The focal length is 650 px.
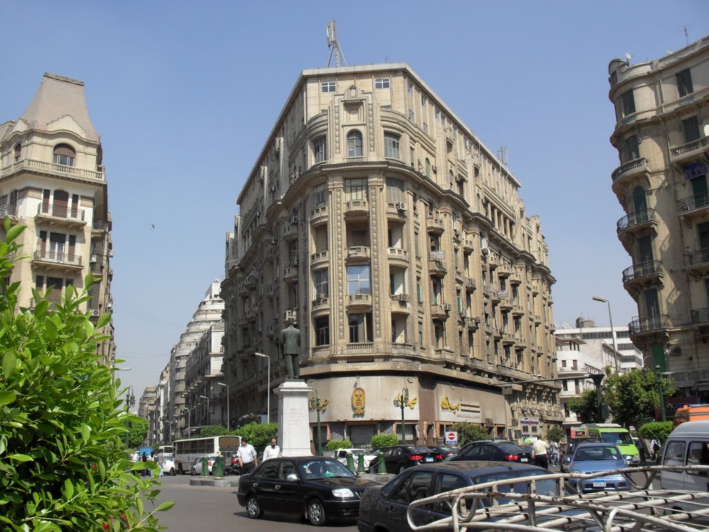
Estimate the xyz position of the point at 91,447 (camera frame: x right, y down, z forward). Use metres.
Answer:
(-1.77, 1.21, 4.38)

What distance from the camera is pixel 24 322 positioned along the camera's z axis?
444 cm

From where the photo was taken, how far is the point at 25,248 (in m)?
46.4

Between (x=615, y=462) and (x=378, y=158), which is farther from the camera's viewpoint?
(x=378, y=158)

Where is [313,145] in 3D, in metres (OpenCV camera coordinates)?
(-3.19, -9.37, 50.69)

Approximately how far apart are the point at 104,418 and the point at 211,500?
17.1 m

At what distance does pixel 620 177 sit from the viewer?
146ft

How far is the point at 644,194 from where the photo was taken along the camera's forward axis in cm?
4347

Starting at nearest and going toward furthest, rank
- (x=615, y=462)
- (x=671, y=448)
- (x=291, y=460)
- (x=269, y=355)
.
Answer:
1. (x=671, y=448)
2. (x=291, y=460)
3. (x=615, y=462)
4. (x=269, y=355)

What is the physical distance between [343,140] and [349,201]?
471cm

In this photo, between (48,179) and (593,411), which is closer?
(48,179)

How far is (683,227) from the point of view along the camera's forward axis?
1631 inches

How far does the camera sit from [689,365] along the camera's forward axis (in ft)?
133

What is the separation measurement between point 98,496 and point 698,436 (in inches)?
434

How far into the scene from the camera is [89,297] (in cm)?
489

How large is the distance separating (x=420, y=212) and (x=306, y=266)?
394 inches

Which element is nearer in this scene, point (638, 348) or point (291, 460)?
point (291, 460)

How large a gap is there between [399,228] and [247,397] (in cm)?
3041

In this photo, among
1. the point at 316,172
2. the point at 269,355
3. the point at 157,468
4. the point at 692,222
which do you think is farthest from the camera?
the point at 269,355

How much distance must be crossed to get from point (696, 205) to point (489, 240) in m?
27.3

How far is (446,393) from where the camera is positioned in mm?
50219

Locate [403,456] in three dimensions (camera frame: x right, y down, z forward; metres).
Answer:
(2.03, 7.92, 27.12)

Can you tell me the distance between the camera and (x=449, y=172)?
189 ft
